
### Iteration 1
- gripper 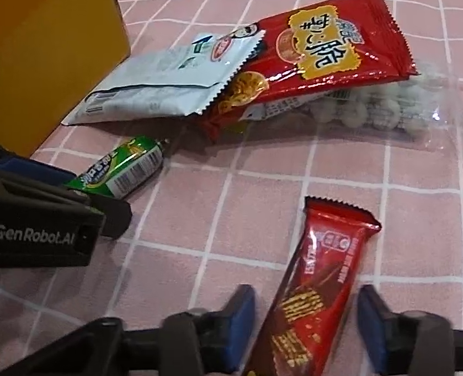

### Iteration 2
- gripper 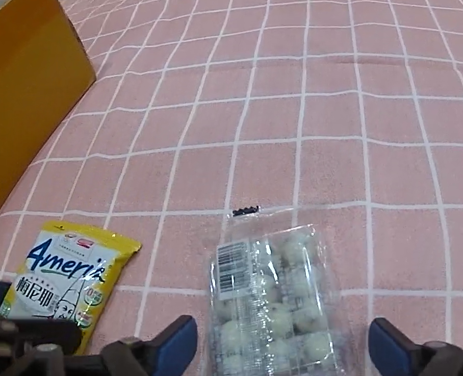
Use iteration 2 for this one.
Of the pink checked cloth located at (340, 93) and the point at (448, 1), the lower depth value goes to the pink checked cloth located at (340, 93).
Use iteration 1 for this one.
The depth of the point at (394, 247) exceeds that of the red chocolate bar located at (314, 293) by 1.3 inches.
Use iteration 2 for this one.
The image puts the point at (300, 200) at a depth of 7.9 inches.
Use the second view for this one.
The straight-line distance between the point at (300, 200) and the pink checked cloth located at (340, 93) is 3.6 inches.
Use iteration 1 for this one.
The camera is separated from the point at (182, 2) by 13.0 inches.
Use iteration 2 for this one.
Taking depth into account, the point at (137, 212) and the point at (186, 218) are 1.3 inches apart.
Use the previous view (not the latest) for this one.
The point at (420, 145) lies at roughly 7.7 inches from the camera.
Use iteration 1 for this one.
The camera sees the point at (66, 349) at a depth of 3.0 inches.
